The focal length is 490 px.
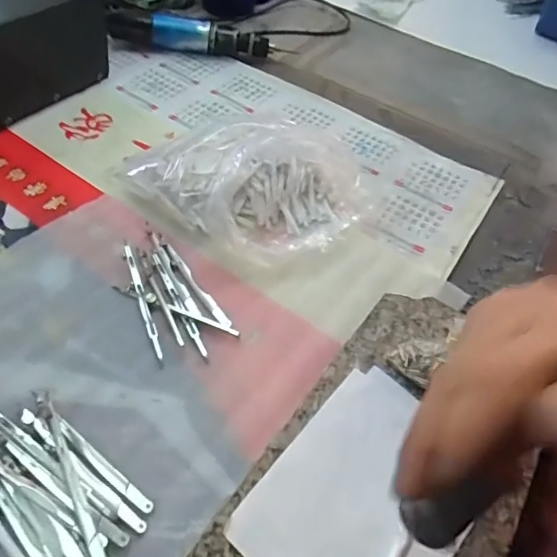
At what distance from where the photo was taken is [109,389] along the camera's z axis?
34.0cm

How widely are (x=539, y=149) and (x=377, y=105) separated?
7.55 inches

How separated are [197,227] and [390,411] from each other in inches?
8.30

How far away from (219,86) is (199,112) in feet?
0.203

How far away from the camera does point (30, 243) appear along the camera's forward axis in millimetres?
402

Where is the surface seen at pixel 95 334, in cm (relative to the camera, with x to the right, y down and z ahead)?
(-13.4, 4.0, 36.4)

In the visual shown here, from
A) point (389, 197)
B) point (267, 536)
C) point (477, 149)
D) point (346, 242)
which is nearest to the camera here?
point (267, 536)

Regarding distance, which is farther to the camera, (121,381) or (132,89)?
(132,89)

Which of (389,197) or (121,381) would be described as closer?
(121,381)

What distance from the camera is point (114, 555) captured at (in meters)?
0.281

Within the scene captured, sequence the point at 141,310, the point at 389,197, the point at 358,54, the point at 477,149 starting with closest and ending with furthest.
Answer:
the point at 141,310 < the point at 389,197 < the point at 477,149 < the point at 358,54

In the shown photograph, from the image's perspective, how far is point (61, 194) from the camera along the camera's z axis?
447mm

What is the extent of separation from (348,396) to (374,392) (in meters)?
0.017

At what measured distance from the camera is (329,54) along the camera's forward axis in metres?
0.665

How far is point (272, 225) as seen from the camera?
1.453 feet

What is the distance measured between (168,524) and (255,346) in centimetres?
12.5

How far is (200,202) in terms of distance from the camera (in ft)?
1.356

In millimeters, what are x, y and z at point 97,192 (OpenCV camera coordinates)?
(-169, -81, 454)

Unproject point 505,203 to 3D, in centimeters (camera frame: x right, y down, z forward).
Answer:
(23.0, -7.7, 50.3)

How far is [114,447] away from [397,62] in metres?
0.607

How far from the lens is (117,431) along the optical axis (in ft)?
1.065

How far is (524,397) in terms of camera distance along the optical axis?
0.516ft

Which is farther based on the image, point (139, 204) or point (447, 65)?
point (447, 65)
